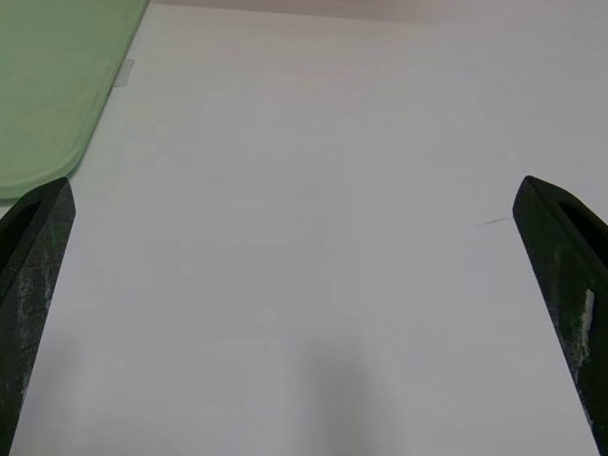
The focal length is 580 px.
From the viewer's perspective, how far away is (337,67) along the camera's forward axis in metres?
0.36

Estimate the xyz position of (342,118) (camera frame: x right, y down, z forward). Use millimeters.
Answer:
(20, -61, 324)

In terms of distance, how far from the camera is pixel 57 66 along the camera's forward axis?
0.33 metres

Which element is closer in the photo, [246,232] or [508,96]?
[246,232]

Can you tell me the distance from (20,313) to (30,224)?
1.8 cm

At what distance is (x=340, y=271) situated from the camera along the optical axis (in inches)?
9.66

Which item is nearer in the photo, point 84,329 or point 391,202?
point 84,329

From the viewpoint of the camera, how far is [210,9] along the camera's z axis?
1.319ft

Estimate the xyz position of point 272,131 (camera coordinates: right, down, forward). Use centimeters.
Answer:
(-1.7, -5.2, 30.9)

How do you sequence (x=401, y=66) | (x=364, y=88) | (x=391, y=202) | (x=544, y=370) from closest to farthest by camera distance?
1. (x=544, y=370)
2. (x=391, y=202)
3. (x=364, y=88)
4. (x=401, y=66)

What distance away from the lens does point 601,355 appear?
0.09 m

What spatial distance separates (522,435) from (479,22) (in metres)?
0.32

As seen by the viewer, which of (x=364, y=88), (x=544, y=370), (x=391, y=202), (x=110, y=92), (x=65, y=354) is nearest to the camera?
(x=65, y=354)

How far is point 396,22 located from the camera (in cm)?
41.7

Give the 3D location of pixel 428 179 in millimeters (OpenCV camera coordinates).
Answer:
(61, -24, 296)

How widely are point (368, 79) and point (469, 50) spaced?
8.8 centimetres

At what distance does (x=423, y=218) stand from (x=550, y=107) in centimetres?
14.0

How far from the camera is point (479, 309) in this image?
241mm

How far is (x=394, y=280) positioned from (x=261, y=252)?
0.187 feet

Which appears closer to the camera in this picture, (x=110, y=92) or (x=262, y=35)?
(x=110, y=92)

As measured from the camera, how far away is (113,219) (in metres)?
0.25

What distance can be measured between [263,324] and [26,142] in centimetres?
15.6

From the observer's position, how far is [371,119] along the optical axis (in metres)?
0.33
